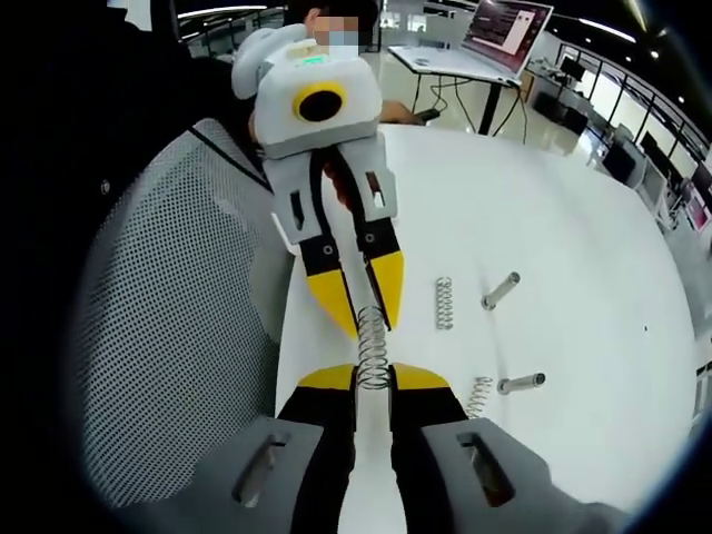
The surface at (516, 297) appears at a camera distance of 9.0 inches.
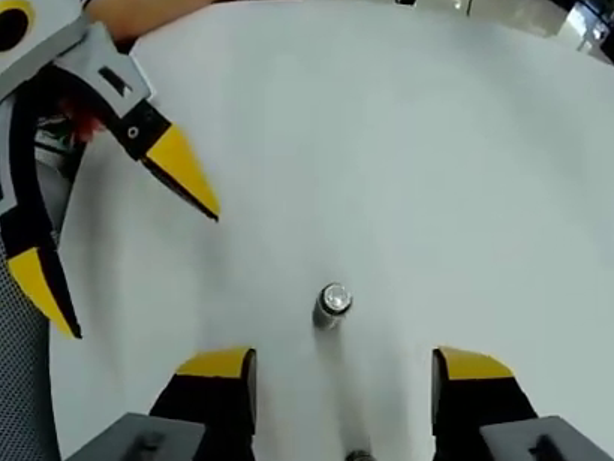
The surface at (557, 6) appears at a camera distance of 95.8 inches.
